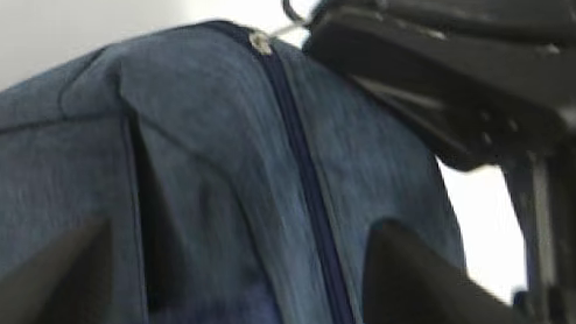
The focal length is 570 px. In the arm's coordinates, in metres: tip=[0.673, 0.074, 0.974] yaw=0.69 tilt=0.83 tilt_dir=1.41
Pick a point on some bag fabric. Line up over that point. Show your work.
Bag fabric: pixel (241, 170)
Going straight down, the gripper lands at: (124, 250)
Error right in the picture: about 0.011 m
Error up in the picture: about 0.022 m
Picture right, in the arm's axes = (cos(yaw), sin(yaw)) = (cos(0.69), sin(0.69)) = (0.771, 0.637)
Picture up, in the arm's axes = (-sin(yaw), cos(yaw)) = (-0.637, 0.771)
Move = error right * picture right + error up * picture up = 0.011 * (0.771, 0.637) + 0.022 * (-0.637, 0.771) = (-0.006, 0.024) m
New position = tip + move = (0.673, 0.074) + (-0.006, 0.024) = (0.667, 0.098) m
Distance to move = sqrt((-0.006)^2 + 0.024^2) = 0.025 m
Lined up already (within 0.02 m)? 0.025 >= 0.02, so no
